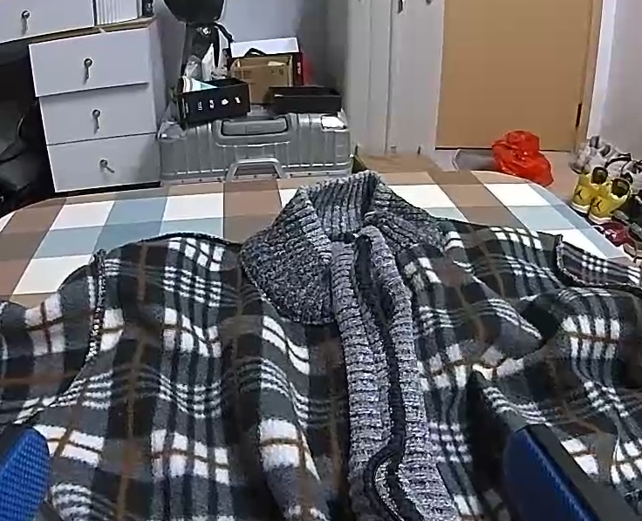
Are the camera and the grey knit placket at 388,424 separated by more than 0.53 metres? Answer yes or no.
No.
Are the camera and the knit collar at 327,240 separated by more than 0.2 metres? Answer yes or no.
Yes.
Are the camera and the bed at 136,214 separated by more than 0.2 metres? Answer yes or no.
Yes.
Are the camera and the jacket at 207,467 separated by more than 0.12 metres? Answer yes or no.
Yes.
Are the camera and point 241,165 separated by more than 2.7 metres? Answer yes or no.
No.
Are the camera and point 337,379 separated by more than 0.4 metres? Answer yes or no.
No.
